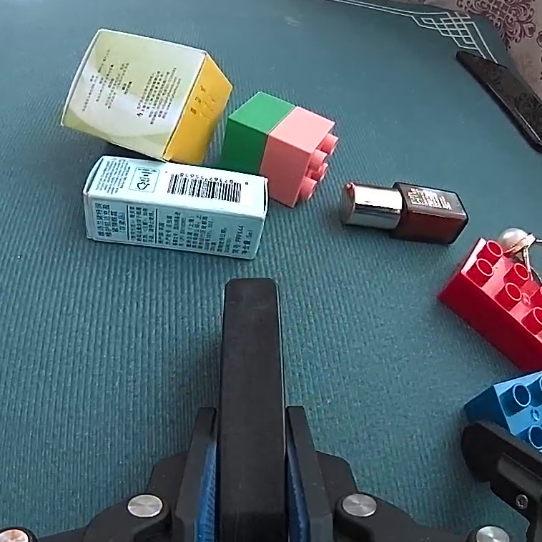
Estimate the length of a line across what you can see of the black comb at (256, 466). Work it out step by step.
Real size ≈ 1.6 cm
Endpoints: (217, 466), (285, 466)
Size in pixels = 285 − 217 = 68 px
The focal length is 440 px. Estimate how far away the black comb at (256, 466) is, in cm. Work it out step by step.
Depth = focal length × real size / size in pixels = 440 × 1.6 / 68 = 10.4 cm
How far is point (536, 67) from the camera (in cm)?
37.4
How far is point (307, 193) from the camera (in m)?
0.18
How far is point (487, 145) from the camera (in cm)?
26.7
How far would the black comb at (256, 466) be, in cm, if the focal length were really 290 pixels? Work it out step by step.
Depth = focal length × real size / size in pixels = 290 × 1.6 / 68 = 6.8 cm
